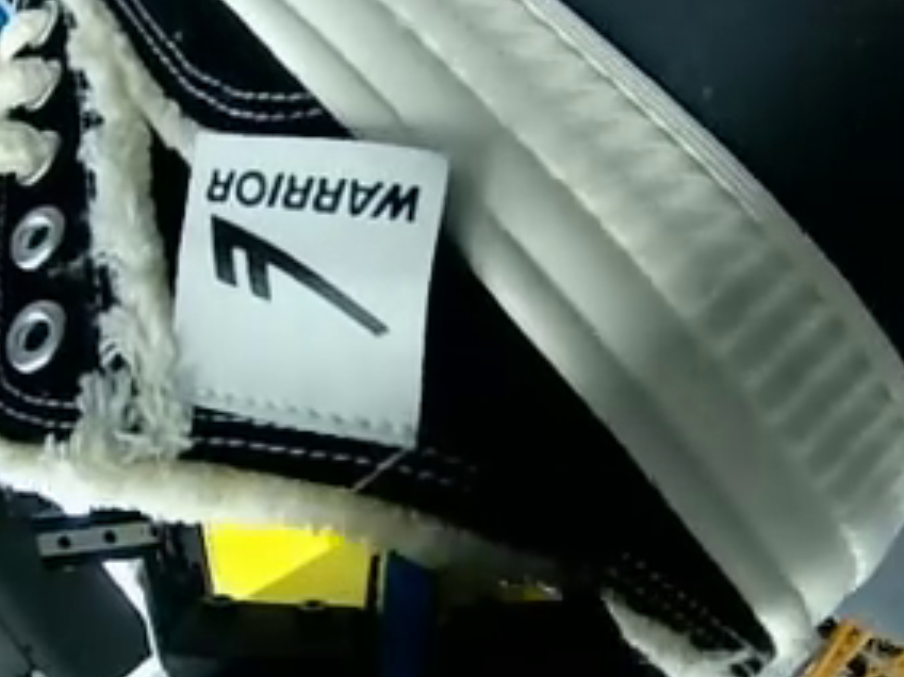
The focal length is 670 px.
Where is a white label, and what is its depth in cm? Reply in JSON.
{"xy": [305, 231], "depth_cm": 7.9}
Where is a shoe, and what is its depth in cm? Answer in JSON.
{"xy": [675, 423], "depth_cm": 7.4}
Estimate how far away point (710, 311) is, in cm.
7.4
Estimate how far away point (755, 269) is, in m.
0.073
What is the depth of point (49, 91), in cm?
11.4
